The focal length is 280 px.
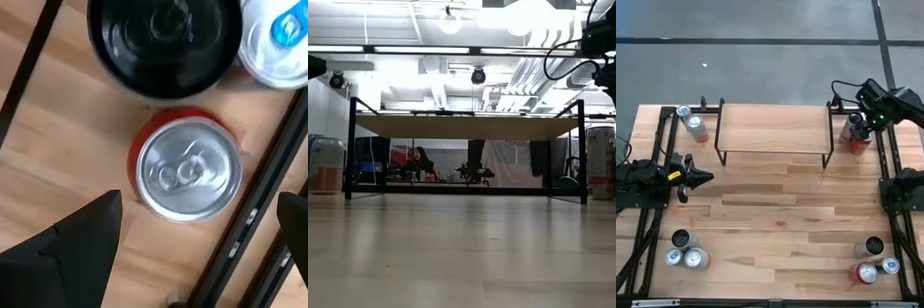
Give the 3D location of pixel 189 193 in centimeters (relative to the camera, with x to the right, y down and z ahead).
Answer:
(2.3, 2.5, 17.6)

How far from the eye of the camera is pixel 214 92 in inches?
9.99

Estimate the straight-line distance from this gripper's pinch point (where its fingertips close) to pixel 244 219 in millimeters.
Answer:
177

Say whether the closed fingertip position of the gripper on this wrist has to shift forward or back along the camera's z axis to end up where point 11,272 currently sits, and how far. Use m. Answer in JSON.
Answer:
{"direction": "back", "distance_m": 0.060}

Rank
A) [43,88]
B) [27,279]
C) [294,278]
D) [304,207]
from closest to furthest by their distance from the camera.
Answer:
[27,279], [304,207], [43,88], [294,278]

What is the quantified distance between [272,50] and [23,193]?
23.9 centimetres

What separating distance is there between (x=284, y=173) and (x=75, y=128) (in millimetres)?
200

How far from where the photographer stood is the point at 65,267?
6.4 cm

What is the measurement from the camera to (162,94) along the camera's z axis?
104 mm

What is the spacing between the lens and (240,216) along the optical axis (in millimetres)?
267

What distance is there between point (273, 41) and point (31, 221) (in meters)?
0.251

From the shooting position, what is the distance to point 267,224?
271 mm

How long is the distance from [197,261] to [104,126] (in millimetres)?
165

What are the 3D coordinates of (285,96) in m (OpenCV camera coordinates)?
(0.127, -0.056, 0.256)

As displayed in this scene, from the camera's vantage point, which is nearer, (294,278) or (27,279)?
(27,279)

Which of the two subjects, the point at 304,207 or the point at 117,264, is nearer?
the point at 304,207

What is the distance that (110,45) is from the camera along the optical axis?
0.101 meters

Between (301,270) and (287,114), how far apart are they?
206mm

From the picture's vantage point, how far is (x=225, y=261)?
0.273 m

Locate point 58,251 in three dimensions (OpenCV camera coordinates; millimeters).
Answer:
(-21, 22, 64)

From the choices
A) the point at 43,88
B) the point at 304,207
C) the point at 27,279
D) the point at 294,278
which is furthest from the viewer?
the point at 294,278

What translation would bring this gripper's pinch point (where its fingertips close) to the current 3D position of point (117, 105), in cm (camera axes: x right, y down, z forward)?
(-5.3, -6.2, 14.7)

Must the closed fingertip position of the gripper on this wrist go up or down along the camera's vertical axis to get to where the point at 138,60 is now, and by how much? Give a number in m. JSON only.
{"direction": "up", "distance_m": 0.053}

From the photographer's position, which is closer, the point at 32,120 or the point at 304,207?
the point at 304,207

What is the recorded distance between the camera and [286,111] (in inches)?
10.18

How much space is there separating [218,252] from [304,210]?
218mm

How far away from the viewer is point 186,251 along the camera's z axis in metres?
0.281
